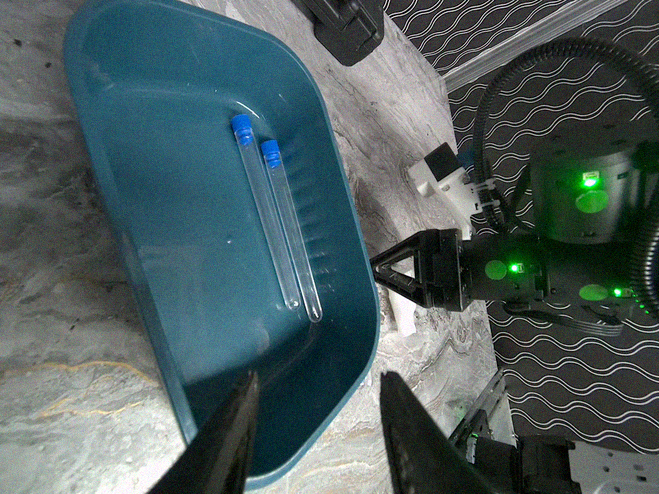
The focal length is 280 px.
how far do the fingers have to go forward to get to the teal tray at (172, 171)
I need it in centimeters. About 12.7 centimeters, forward only.
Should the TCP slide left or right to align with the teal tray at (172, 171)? Left.
